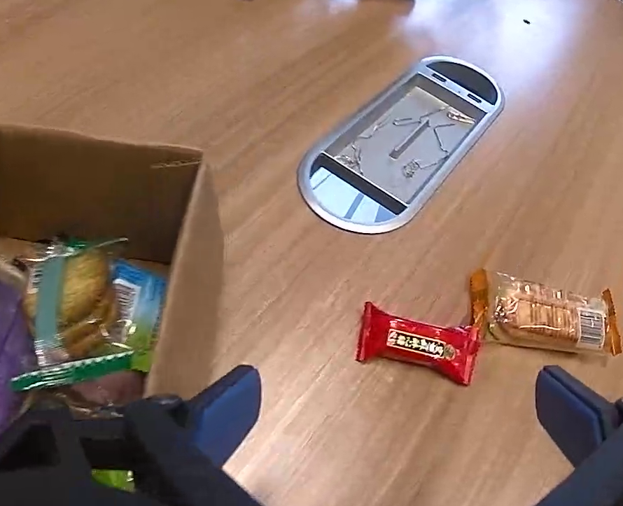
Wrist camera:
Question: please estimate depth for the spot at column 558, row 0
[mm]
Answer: 628 millimeters.

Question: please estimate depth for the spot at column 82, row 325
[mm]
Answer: 224 millimeters.

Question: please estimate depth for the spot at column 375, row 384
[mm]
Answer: 290 millimeters.

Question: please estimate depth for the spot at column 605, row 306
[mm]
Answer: 308 millimeters.

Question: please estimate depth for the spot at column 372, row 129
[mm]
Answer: 410 millimeters.

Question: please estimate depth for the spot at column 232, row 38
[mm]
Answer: 457 millimeters.

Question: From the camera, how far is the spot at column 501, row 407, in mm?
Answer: 288 millimeters.

